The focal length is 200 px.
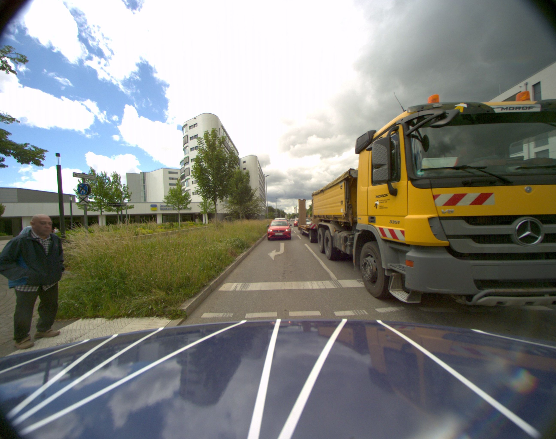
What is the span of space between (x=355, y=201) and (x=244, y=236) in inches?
300

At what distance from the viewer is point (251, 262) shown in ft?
24.8

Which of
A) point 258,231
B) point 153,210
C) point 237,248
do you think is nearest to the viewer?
point 237,248

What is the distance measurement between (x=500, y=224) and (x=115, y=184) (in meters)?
29.9

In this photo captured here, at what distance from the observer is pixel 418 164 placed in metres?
4.16

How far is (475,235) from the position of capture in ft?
8.24

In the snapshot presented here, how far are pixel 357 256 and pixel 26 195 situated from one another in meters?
64.9

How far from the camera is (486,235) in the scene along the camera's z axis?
2423mm

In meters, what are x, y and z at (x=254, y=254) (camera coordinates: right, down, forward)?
(-1.14, 1.53, 8.95)

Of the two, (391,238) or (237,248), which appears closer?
(391,238)

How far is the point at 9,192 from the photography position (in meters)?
38.5

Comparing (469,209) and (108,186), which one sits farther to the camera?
(108,186)

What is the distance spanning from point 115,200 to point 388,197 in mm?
25484

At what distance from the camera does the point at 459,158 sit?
13.6 feet

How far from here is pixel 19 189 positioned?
39151mm

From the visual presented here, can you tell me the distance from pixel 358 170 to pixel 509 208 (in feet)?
6.73

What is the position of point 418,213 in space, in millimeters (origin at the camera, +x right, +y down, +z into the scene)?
(1795, -107, 2517)

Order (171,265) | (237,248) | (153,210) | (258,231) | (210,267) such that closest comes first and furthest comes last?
(171,265) < (210,267) < (237,248) < (258,231) < (153,210)

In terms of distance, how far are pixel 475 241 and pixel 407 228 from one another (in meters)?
0.78

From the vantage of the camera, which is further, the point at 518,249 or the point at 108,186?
the point at 108,186

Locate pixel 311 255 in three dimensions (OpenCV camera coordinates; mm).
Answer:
(1408, 1468, 8383)

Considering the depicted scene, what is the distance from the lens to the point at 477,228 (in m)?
2.43

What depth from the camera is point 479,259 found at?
96.1 inches
